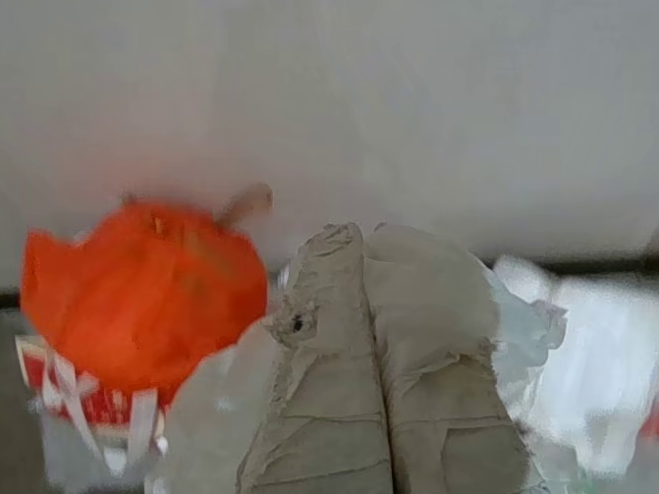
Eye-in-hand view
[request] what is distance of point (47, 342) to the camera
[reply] Approximately 606 millimetres
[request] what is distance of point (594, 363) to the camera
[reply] Approximately 722 millimetres
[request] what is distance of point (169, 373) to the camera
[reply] Approximately 602 millimetres
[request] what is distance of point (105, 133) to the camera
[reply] Approximately 615 millimetres
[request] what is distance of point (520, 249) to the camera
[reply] Approximately 866 millimetres
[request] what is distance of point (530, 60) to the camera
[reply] Approximately 570 millimetres
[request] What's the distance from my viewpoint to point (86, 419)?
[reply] Approximately 654 millimetres
